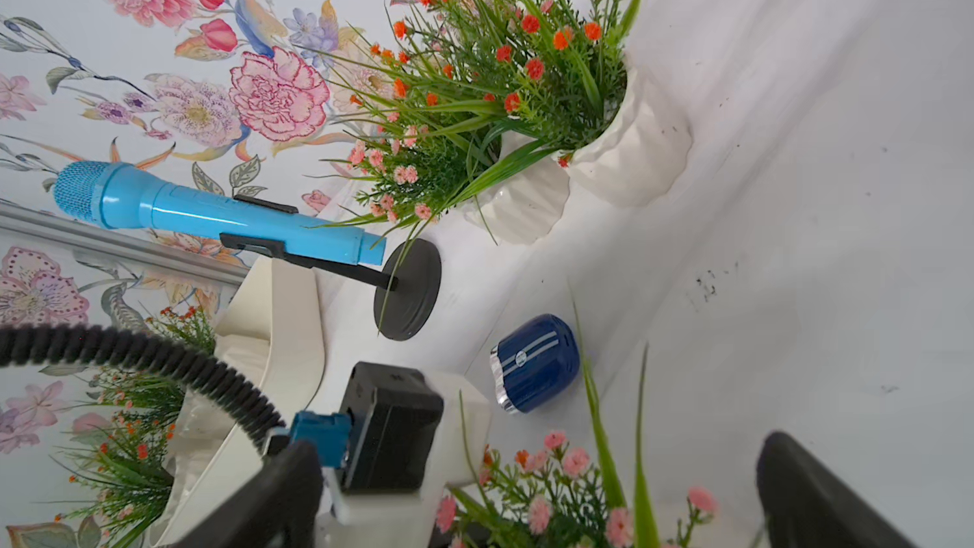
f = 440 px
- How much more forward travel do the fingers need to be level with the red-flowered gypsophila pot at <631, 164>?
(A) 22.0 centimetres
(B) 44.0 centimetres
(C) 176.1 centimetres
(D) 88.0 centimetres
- (A) 22.0 centimetres
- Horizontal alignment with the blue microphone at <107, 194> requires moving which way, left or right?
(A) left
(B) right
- (A) left
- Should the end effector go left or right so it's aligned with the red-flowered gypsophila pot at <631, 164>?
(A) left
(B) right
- (B) right
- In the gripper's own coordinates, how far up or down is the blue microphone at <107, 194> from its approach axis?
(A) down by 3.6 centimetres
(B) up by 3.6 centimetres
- (A) down by 3.6 centimetres
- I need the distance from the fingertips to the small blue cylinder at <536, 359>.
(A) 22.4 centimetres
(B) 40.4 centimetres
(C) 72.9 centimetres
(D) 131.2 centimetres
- (A) 22.4 centimetres
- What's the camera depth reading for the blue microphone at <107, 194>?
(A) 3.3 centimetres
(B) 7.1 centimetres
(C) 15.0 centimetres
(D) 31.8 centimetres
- (D) 31.8 centimetres
